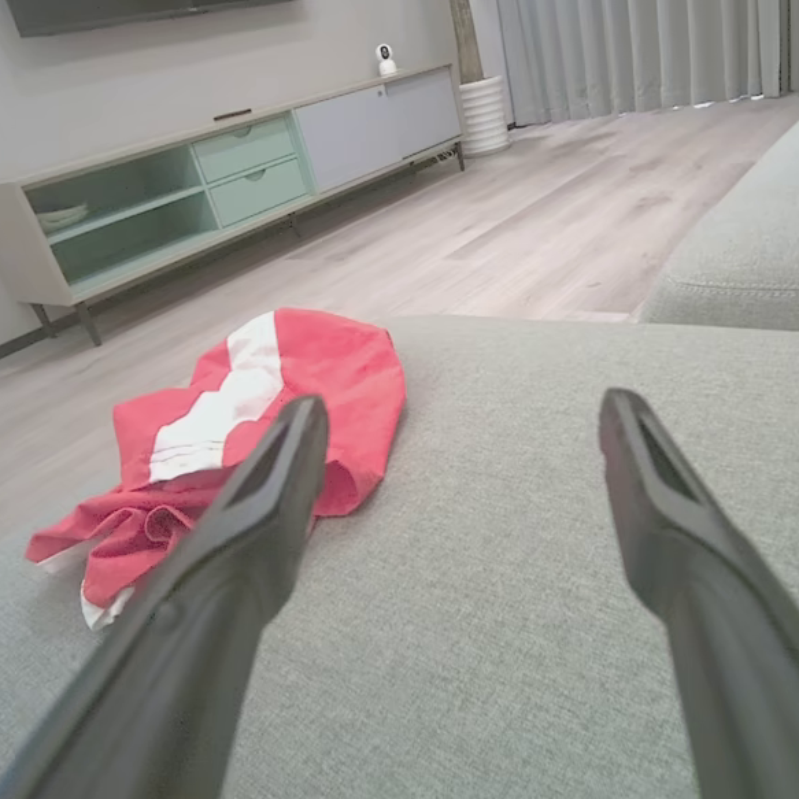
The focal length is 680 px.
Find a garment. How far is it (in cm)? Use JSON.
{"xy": [304, 351], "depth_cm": 46.9}
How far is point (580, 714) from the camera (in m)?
0.209
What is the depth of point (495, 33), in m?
3.951
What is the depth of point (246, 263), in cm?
250.3
